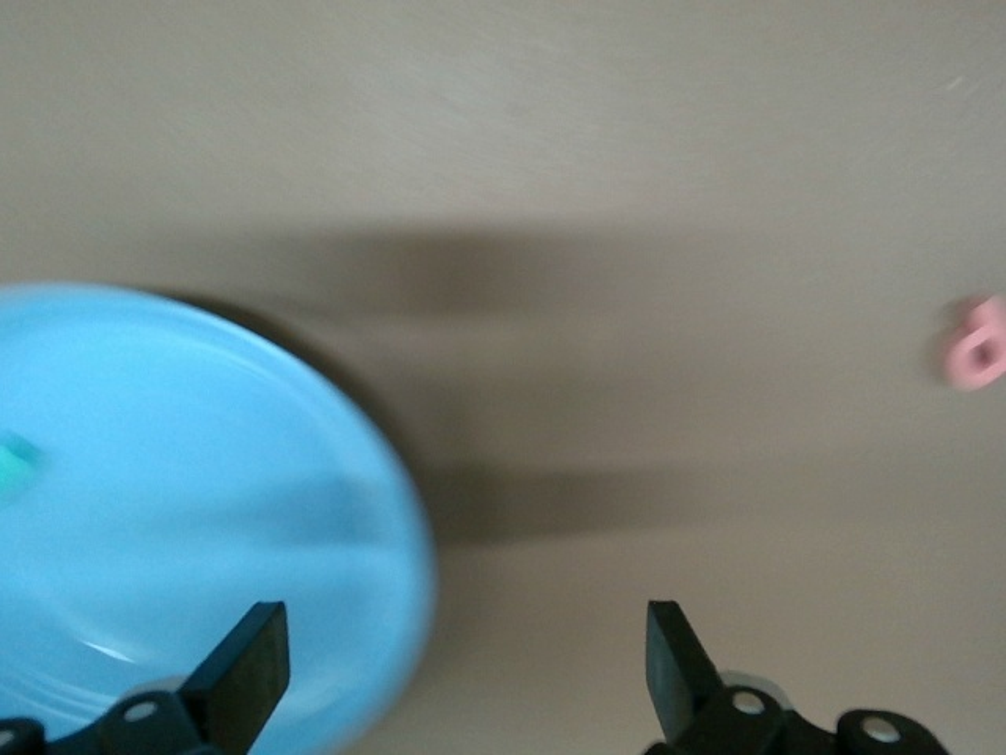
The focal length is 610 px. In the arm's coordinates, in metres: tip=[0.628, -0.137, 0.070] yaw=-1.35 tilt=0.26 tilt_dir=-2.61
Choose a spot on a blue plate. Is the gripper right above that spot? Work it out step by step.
Blue plate: pixel (190, 478)
Going straight down, the gripper lands at: (464, 484)
Error right in the image ≈ -0.097 m
Error up in the image ≈ 0.011 m
Image right, in the arm's axes = (cos(yaw), sin(yaw)) = (cos(-1.35), sin(-1.35)) = (0.219, -0.976)
Image up, in the arm's axes = (-sin(yaw), cos(yaw)) = (0.976, 0.219)
Move = error right × image right + error up × image up = -0.097 × (0.219, -0.976) + 0.011 × (0.976, 0.219) = (-0.011, 0.097) m
Target = tip + move = (0.628, -0.137) + (-0.011, 0.097) = (0.617, -0.040) m
Distance to move = √((-0.011)² + 0.097²) = 0.098 m
Lined up (within 0.02 m)? 0.098 ≥ 0.02, so no
